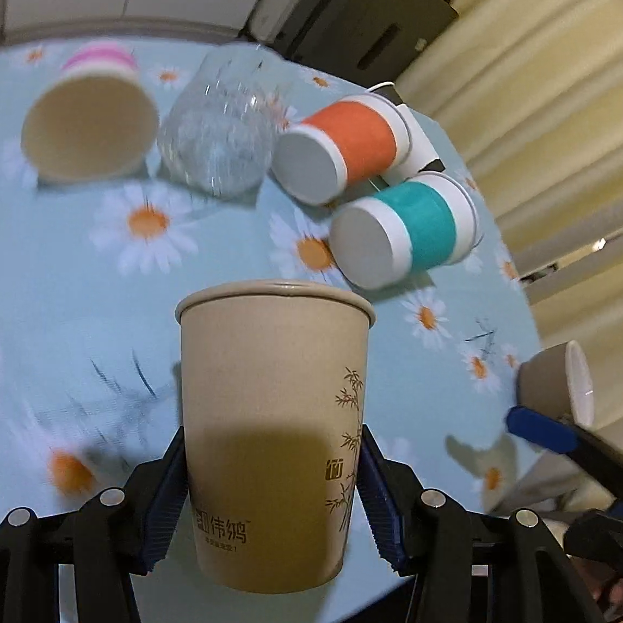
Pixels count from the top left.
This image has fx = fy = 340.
Prompt: If the camera faces along -z, as in OpenGL, which would have the larger z coordinate, the beige mug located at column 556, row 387 or the tan paper cup located at column 275, row 355?
Response: The tan paper cup

Prompt: If a waterline drawn on the image rose steadily from its bottom edge, which of the tan paper cup located at column 275, row 355 or the teal-banded cup located at column 417, row 224 would it reach first?
Response: The tan paper cup

Prompt: Would 'it's to the left of the teal-banded cup located at column 417, row 224' be a correct hint for locating the beige mug in this photo?
Response: No

Prompt: A crop window is centered on the beige mug. To re-center it on the orange-banded cup located at column 356, row 139, which way should it slide, right or left?
Response: Left

Prompt: Would `dist(the tan paper cup located at column 275, row 355) < dist(the teal-banded cup located at column 417, row 224)` evaluate to true, with dist measured from the camera?
Response: Yes

